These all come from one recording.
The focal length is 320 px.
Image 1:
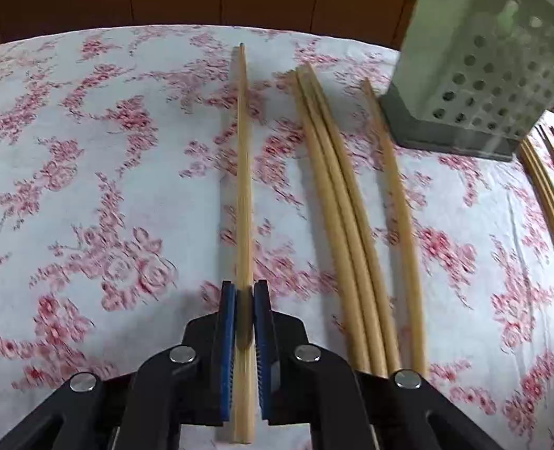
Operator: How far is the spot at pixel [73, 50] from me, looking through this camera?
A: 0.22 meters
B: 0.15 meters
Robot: A
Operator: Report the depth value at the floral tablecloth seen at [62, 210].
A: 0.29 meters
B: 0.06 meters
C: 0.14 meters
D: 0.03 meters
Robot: C
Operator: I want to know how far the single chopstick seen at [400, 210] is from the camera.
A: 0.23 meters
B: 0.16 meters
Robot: B
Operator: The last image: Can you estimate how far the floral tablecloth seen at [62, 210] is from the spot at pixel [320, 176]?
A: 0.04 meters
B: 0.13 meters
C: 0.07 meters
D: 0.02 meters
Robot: B
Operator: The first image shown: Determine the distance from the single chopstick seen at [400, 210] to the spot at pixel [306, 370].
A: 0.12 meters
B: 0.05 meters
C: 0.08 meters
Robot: A
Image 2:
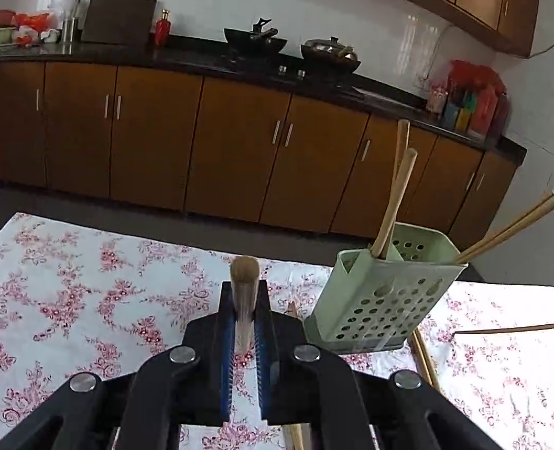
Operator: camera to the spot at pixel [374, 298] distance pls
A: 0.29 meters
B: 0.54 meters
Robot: A
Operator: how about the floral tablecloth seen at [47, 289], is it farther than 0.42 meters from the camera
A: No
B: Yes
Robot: A
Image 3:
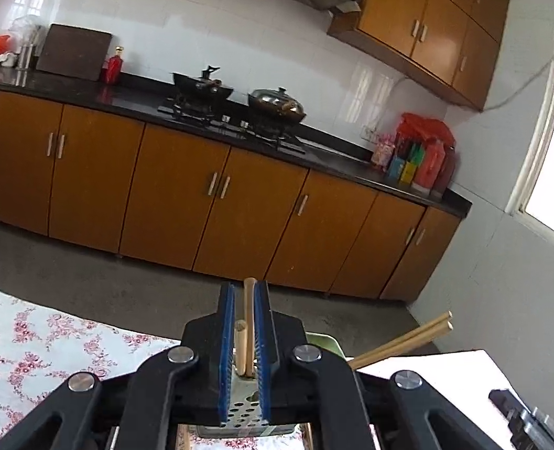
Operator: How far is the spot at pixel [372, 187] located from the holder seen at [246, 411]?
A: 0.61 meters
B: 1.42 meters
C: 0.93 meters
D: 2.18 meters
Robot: B
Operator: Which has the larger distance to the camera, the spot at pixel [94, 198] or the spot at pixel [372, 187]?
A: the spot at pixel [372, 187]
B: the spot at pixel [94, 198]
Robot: A
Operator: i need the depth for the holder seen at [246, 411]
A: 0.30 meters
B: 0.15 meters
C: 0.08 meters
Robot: A
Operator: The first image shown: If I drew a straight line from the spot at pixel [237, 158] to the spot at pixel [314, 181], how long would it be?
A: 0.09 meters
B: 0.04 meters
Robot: B
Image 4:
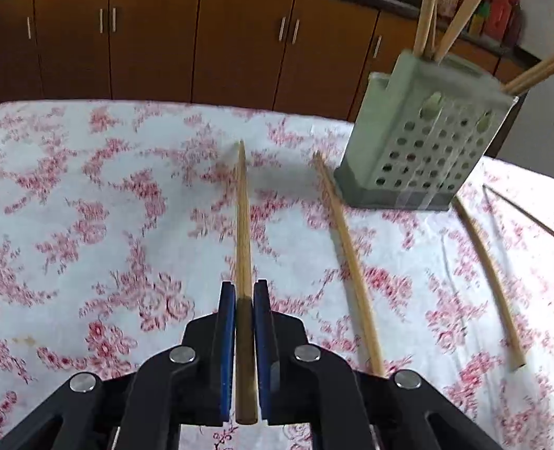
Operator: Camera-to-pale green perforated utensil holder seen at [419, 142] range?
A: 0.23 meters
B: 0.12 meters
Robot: A
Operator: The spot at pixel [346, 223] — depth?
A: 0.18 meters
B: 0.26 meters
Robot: B
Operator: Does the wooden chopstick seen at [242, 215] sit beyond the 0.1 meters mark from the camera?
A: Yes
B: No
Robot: A
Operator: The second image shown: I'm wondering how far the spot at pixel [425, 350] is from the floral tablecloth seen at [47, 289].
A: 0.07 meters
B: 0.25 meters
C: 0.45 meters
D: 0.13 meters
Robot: C
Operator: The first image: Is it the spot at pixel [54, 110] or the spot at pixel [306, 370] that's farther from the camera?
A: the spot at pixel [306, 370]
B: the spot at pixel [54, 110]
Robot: B
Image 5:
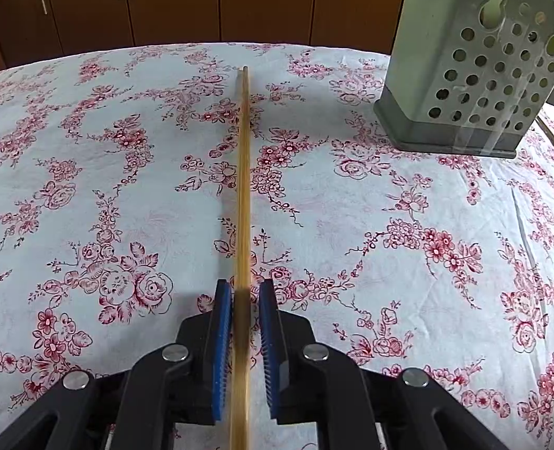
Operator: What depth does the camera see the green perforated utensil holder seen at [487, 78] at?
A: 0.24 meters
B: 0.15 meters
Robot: B
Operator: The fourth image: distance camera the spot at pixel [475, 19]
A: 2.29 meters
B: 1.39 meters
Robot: B
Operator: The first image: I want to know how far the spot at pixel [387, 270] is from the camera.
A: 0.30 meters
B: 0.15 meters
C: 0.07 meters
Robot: B
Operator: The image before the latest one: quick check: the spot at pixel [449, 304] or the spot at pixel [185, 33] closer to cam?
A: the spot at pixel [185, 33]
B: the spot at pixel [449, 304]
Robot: B
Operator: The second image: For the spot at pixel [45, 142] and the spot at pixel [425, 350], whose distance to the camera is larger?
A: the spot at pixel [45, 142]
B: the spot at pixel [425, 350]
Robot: A
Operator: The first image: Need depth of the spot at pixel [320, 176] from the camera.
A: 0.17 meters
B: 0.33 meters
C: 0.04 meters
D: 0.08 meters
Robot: A
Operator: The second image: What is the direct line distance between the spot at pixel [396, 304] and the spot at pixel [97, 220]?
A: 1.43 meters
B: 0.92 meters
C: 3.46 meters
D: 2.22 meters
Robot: A
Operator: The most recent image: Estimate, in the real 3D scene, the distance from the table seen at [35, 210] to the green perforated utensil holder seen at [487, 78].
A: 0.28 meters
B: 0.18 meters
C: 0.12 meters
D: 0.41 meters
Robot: A
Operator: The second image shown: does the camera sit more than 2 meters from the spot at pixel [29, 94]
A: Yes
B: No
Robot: B
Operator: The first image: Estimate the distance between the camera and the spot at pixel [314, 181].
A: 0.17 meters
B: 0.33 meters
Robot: A
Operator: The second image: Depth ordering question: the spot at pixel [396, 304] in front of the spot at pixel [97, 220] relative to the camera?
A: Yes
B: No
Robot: A
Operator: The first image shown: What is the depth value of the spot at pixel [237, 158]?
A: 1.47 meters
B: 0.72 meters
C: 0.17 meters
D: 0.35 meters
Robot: C
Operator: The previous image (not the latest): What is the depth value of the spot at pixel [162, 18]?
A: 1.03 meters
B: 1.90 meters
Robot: A
